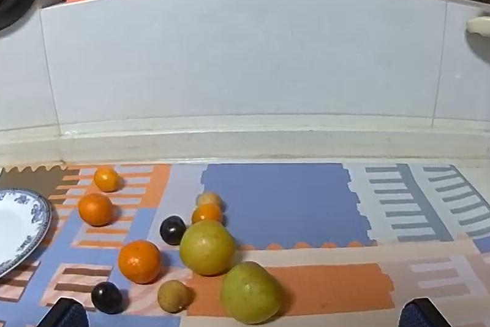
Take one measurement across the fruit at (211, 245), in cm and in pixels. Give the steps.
Real size: about 4.8 cm
Edge pixels: (189, 268), (227, 230)
Size in pixels = sqrt((227 - 189)^2 + (268 - 230)^2) = 54 px
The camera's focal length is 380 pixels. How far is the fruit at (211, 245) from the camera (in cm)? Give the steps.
Distance from the camera = focal length * real size / size in pixels = 380 * 4.8 / 54 = 33.8 cm
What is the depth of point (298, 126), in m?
0.536
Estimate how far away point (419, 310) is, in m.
0.095
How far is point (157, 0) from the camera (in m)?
0.451
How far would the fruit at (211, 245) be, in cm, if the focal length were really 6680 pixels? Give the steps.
Distance from the camera = focal length * real size / size in pixels = 6680 * 4.8 / 54 = 593.8 cm
